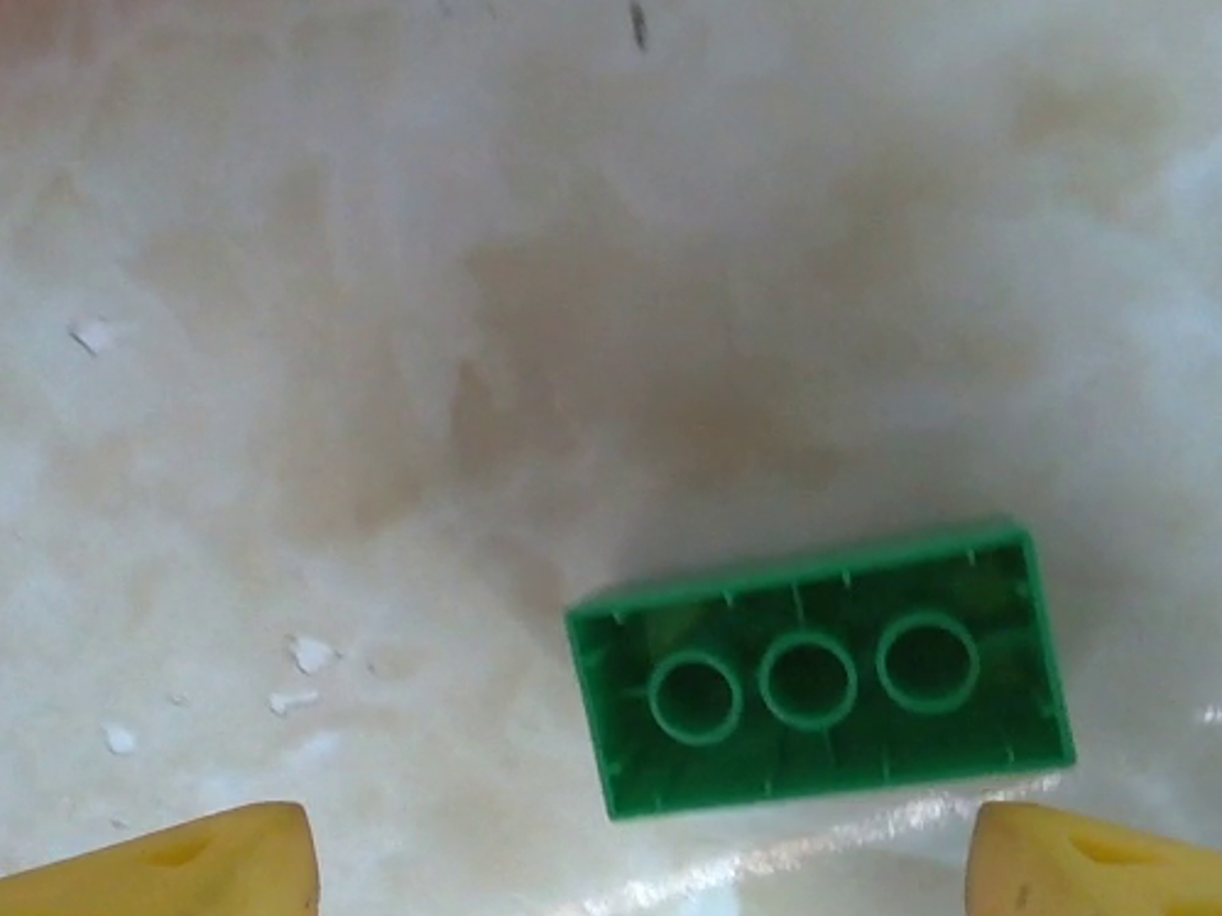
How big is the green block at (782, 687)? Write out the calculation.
Physical size ≈ 6.3 cm
Opposite edges: (588, 722), (1051, 639)
Size in the image = √((1051 − 588)² + (722 − 639)²) = 470 px
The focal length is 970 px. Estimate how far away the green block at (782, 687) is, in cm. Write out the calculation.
Depth = focal length × physical size ÷ size in the image = 970 × 6.3 ÷ 470 = 13.0 cm
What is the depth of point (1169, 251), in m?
0.136
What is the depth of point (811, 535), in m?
0.151
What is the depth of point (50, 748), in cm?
19.1
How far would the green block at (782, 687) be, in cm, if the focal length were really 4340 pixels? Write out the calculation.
Depth = focal length × physical size ÷ size in the image = 4340 × 6.3 ÷ 470 = 58.2 cm
